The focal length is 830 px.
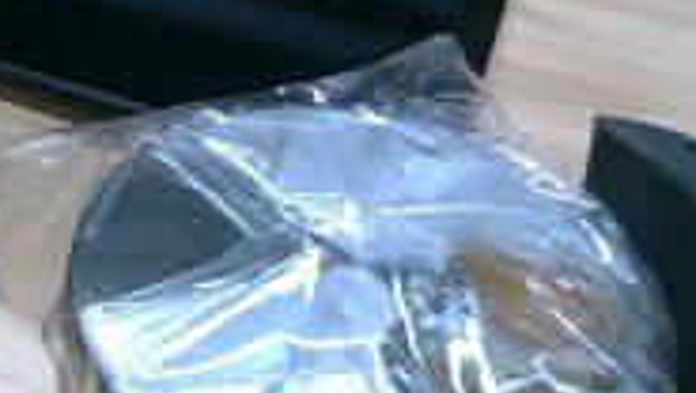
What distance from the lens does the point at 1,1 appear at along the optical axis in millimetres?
259

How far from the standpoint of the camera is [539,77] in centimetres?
29.2

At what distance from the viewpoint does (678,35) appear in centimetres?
34.3

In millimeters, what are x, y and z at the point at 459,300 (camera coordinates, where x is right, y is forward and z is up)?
(8, 67, -8)

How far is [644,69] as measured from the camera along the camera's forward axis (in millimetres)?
313

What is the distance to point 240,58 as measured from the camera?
0.26 m

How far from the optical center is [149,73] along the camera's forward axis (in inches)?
9.53

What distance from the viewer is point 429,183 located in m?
0.07

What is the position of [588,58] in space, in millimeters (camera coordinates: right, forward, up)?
(85, 312, 51)

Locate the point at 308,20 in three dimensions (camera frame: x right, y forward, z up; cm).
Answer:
(-1.4, 29.0, 6.2)

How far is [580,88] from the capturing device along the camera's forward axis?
0.29 m

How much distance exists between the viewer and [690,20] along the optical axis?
35.8 centimetres
